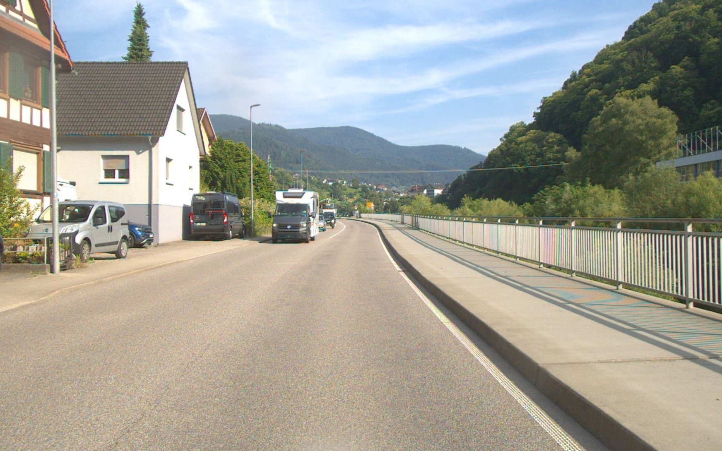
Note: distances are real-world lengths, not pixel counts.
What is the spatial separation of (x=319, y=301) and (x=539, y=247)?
7023 millimetres

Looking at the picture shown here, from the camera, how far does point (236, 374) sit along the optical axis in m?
6.54

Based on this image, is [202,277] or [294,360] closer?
[294,360]

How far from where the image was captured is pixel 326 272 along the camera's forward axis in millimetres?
18039

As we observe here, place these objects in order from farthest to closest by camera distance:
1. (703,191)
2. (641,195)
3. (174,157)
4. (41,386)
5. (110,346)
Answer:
(641,195)
(703,191)
(174,157)
(110,346)
(41,386)

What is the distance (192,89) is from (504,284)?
93.4 ft

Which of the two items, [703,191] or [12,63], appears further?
[703,191]

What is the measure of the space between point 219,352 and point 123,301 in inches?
197

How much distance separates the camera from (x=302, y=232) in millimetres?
36337

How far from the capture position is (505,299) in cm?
1081

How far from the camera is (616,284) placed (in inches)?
486

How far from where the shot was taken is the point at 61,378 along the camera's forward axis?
6289 millimetres

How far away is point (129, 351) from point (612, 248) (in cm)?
862

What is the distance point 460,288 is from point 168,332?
19.0 feet

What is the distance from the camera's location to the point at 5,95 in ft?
60.1

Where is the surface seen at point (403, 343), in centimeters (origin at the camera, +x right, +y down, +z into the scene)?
(52, 137, 819)

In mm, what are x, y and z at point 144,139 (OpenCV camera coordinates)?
(-10324, -3923, 31704)

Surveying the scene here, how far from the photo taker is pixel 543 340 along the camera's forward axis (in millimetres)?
7407

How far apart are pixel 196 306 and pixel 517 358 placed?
5967 millimetres

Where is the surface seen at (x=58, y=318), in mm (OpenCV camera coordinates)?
(-4476, 1313, 9866)

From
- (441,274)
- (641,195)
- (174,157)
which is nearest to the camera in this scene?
(441,274)

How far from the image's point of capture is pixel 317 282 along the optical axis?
1544 centimetres
